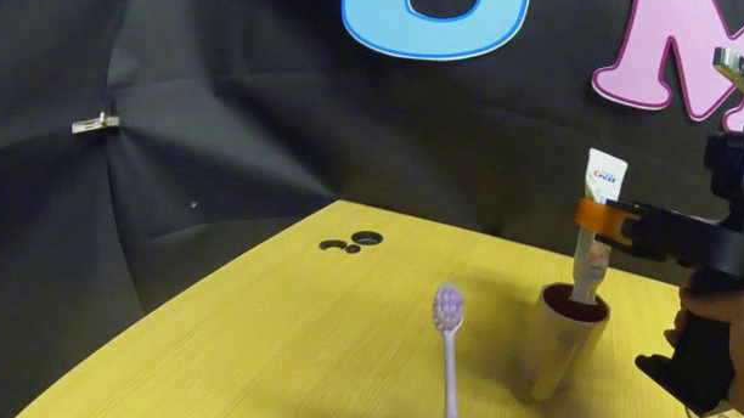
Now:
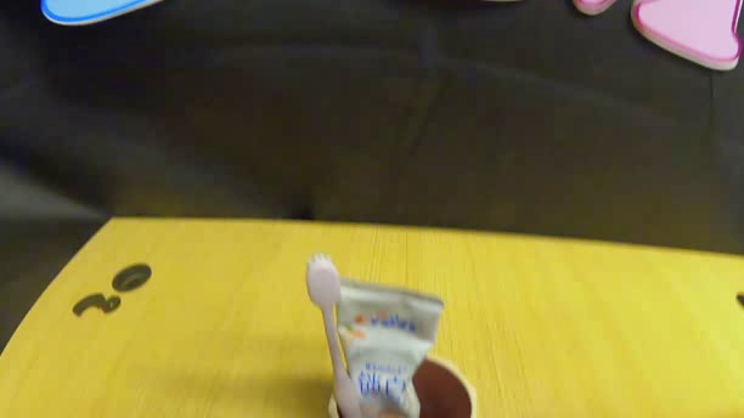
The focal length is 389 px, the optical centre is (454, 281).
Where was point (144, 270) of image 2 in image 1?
[375, 236]
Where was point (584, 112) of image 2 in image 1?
[690, 189]
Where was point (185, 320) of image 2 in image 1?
[409, 270]
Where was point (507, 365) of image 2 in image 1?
[617, 336]
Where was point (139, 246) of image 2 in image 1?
[365, 223]
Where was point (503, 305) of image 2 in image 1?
[620, 308]
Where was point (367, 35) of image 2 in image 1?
[568, 122]
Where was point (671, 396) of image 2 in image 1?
hidden
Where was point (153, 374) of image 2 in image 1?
[385, 292]
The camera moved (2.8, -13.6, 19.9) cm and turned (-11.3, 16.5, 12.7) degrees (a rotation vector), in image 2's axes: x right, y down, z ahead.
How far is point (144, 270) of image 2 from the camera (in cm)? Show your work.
Match in image 1: (375, 236)
Lens distortion: too large to triangulate
Depth ~ 35.9 cm
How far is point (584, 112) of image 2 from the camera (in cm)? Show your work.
Match in image 1: (690, 189)
Lens distortion: too large to triangulate
Depth ~ 35.1 cm
